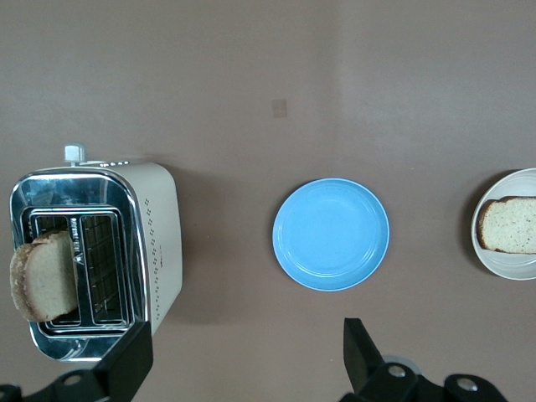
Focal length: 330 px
<question>Which side of the image centre is crowded by the toaster, right or left?
A) right B) left</question>
<answer>B</answer>
<question>In normalised coordinates running from -1 at the right edge to +1 at the left edge, is the toaster's horizontal coordinate positive or negative?
A) negative B) positive</question>
<answer>B</answer>
